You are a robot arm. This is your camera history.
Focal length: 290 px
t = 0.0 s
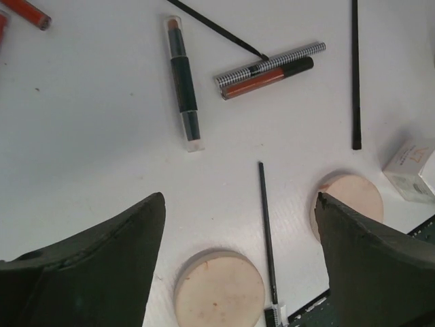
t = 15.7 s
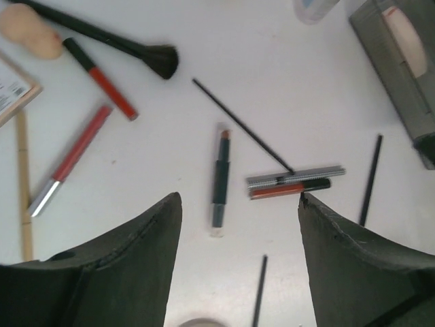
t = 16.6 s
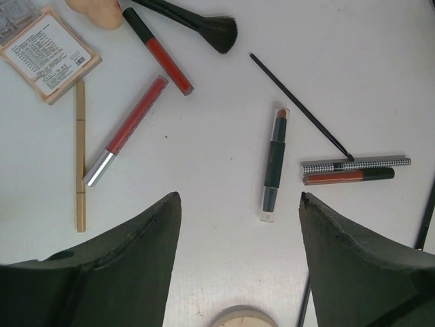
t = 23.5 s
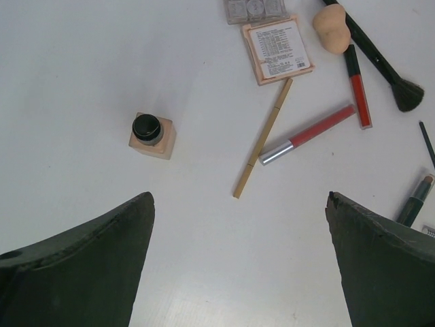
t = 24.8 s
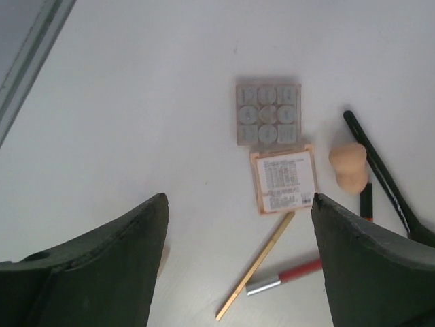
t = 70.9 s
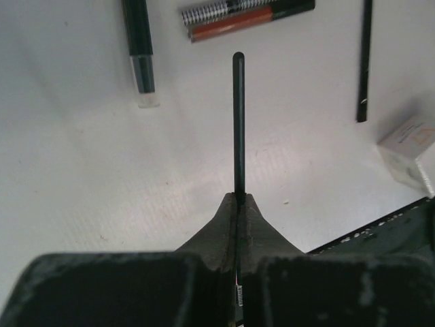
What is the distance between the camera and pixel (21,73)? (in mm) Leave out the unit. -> 213
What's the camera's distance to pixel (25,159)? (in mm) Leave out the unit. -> 230
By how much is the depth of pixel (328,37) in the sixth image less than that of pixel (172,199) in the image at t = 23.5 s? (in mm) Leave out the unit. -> 75
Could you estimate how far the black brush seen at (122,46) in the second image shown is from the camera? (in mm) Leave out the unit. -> 322
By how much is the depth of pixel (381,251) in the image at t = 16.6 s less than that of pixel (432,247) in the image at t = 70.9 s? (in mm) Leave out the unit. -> 276
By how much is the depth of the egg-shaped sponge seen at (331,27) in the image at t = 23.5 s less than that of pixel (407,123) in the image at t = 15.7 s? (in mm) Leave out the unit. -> 54
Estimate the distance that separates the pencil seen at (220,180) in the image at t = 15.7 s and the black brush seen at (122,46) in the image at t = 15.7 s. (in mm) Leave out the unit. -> 179
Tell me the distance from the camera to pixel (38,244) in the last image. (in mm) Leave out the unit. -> 251
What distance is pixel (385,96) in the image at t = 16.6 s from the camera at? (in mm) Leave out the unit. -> 323
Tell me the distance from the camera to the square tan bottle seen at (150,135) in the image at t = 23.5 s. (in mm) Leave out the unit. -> 234
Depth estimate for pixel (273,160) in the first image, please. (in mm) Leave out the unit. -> 300
